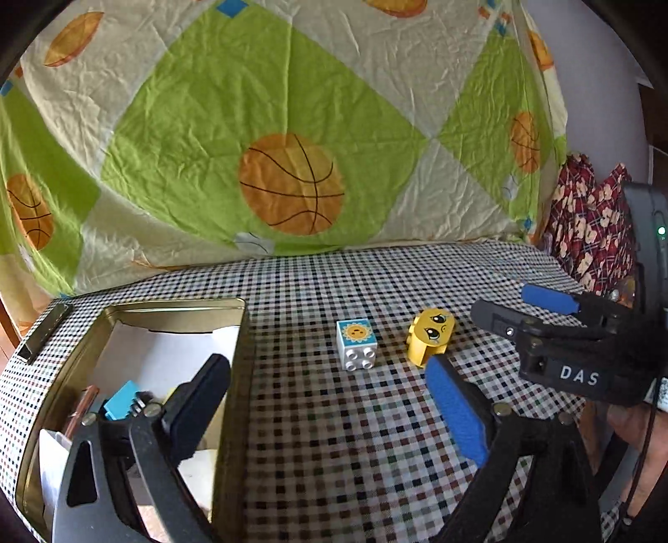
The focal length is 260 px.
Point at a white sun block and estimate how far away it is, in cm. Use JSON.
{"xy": [356, 345], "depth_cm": 21.9}
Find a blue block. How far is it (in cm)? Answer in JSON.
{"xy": [121, 399], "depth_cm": 14.2}
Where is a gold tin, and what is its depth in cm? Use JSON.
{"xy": [236, 376], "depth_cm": 17.6}
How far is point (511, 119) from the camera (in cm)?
35.7
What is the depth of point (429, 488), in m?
0.13
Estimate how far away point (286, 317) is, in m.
0.30
